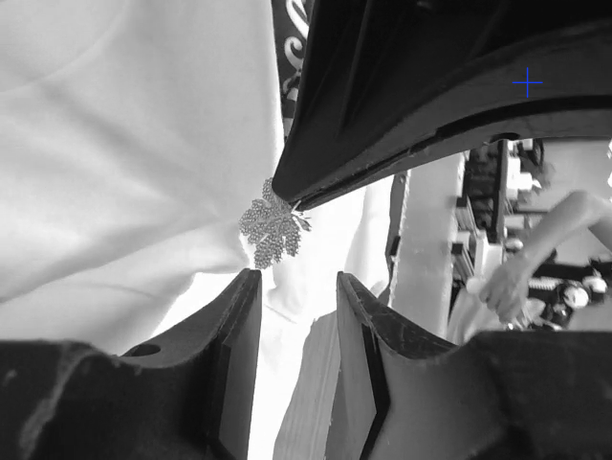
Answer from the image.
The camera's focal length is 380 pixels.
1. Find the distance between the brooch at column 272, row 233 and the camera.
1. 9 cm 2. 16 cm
2
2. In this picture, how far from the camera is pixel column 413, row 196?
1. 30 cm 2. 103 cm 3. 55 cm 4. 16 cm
3
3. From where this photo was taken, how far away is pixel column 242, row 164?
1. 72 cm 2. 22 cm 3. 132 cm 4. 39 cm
2
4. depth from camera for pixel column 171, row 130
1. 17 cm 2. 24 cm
1
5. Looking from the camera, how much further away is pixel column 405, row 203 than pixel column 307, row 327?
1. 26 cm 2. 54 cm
1
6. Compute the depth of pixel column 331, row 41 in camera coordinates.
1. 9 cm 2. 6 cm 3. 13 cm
3
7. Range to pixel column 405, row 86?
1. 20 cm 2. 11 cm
2
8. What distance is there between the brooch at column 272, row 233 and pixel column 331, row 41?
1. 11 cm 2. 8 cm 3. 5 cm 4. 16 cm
2
